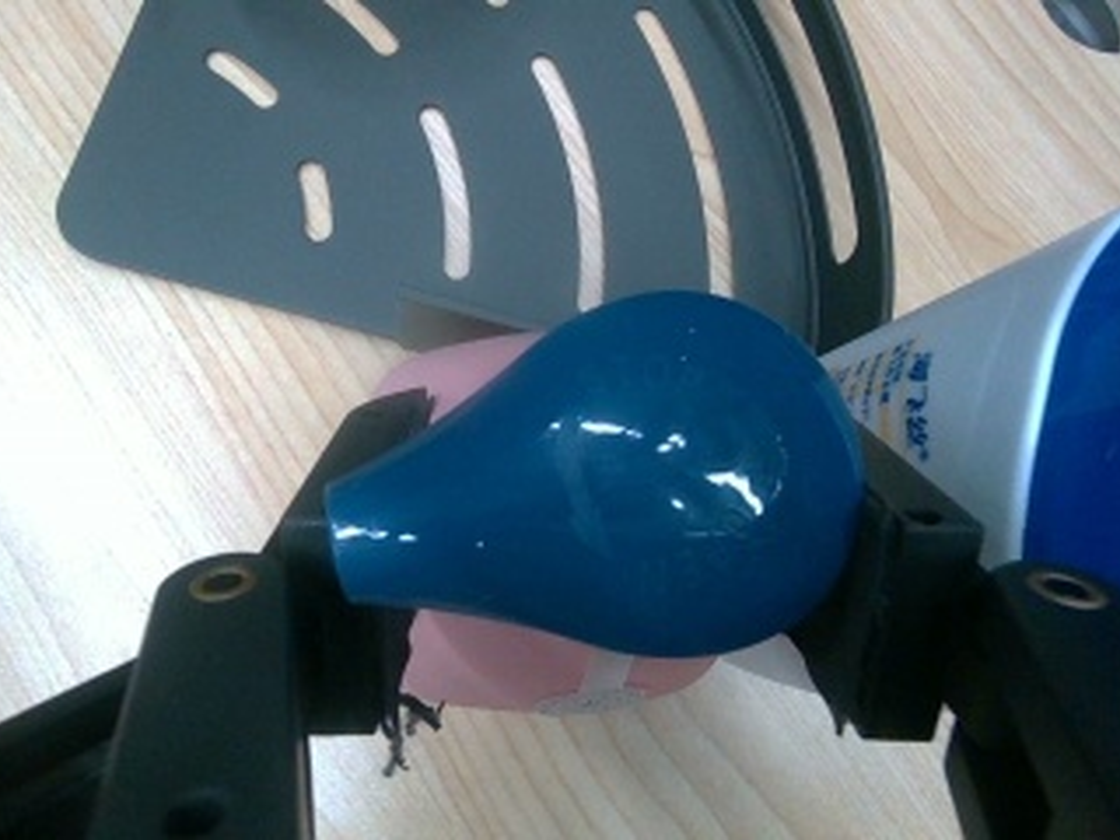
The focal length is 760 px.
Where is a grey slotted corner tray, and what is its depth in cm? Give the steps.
Location: (180, 201)
Endpoints: (71, 175), (880, 175)
Span in the image = 880 − 71 = 809 px
Physical span ≈ 22.1 cm
Distance = focal length × physical span / span in the image = 760 × 22.1 / 809 = 20.8 cm
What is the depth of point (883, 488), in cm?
7.8
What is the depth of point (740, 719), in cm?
20.7
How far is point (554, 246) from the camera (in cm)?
22.5
